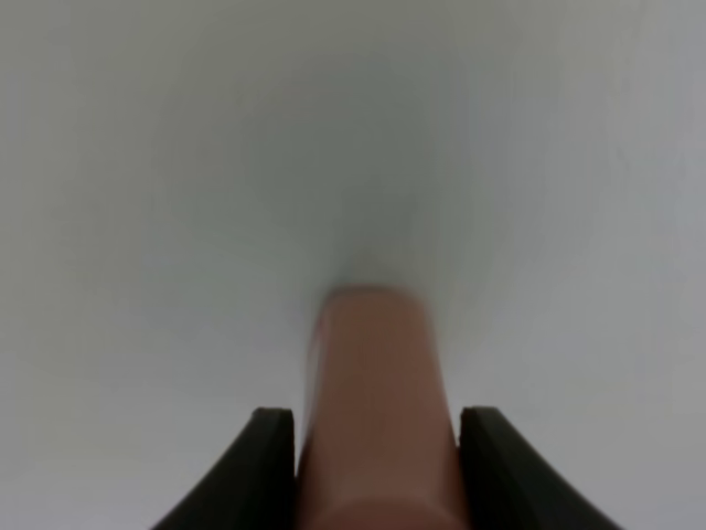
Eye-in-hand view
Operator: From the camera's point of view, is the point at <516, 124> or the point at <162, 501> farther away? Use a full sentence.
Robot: Out of the point at <162, 501> and the point at <516, 124>, the one further from the camera is the point at <162, 501>.
